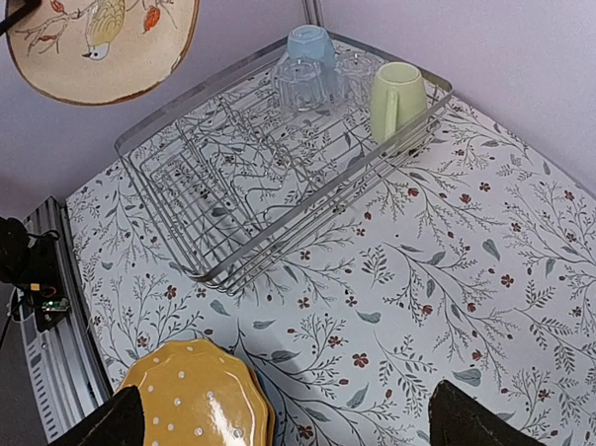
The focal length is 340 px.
A vertical line starts at the photo's centre and slides sideways. To reach a side edge without ever crossing the pale green mug, which way should it slide, right or left?

left

Rotating the image by a full turn, which half holds the tan plate at pixel (83,51), left or right?

left

